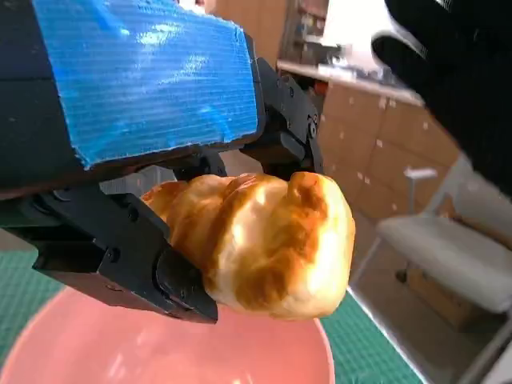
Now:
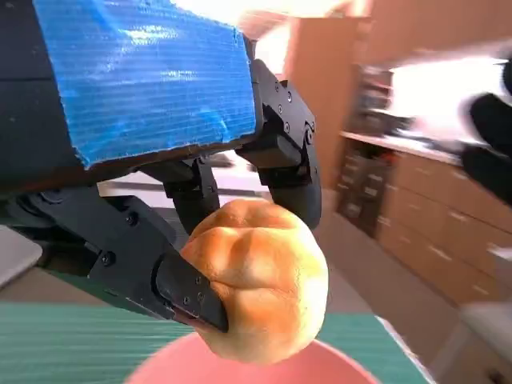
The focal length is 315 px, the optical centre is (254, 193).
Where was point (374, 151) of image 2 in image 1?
[308, 82]
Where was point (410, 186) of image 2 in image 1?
[340, 117]
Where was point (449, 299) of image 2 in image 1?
[370, 218]
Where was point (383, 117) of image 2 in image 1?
[316, 47]
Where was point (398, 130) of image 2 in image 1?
[330, 61]
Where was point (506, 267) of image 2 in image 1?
[414, 186]
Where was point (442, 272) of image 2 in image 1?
[365, 195]
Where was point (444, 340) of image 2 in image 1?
[364, 252]
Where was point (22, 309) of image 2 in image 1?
out of view
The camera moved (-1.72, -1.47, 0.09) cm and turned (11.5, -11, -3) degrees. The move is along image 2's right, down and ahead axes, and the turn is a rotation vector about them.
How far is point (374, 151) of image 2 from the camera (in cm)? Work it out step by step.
In image 1: (308, 82)
Lens distortion: small
Without the rotation = (308, 82) rotated by (-11.5, 11, 3) degrees = (373, 150)
Parallax in x = 373 - 374 = -1 px, too small to triangulate
Depth by eye ≈ 289.5 cm
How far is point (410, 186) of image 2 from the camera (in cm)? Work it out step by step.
In image 1: (340, 117)
Lens distortion: small
Without the rotation = (340, 117) rotated by (-11.5, 11, 3) degrees = (409, 185)
Parallax in x = 409 - 410 = -1 px, too small to triangulate
Depth by eye ≈ 232.4 cm
